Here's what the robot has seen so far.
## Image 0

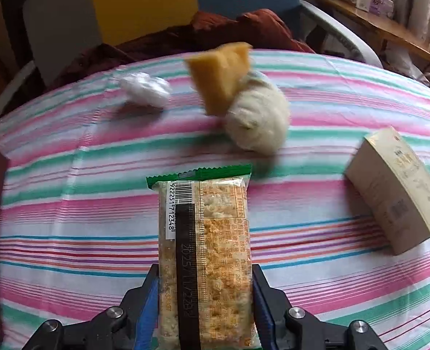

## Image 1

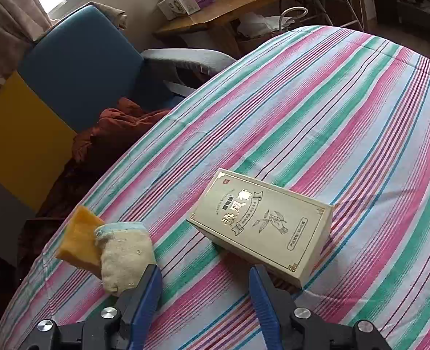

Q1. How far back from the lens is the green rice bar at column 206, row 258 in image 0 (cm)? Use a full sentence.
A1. From the look of it, the green rice bar at column 206, row 258 in image 0 is 10.0 centimetres from the camera.

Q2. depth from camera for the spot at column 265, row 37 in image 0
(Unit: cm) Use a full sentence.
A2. The spot at column 265, row 37 in image 0 is at a depth of 33.6 centimetres.

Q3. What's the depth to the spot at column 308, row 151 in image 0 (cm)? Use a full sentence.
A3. Relative to the camera, the spot at column 308, row 151 in image 0 sits at a depth of 20.6 centimetres.

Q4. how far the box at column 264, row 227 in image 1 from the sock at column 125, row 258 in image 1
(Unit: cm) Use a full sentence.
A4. The distance separating the box at column 264, row 227 in image 1 and the sock at column 125, row 258 in image 1 is roughly 12.8 centimetres.

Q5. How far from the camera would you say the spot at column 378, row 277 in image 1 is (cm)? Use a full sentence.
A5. The range from the camera to the spot at column 378, row 277 in image 1 is 12.2 centimetres.

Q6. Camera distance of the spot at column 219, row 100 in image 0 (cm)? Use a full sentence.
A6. From the lens, the spot at column 219, row 100 in image 0 is about 20.3 centimetres away.

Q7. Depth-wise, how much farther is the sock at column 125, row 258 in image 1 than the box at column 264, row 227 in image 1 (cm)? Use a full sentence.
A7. The offset in depth of the sock at column 125, row 258 in image 1 relative to the box at column 264, row 227 in image 1 is 4.2 centimetres.

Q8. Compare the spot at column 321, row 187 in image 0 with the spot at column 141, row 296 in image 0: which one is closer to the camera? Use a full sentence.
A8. Between the spot at column 141, row 296 in image 0 and the spot at column 321, row 187 in image 0, the nearer to the camera turns out to be the spot at column 141, row 296 in image 0.

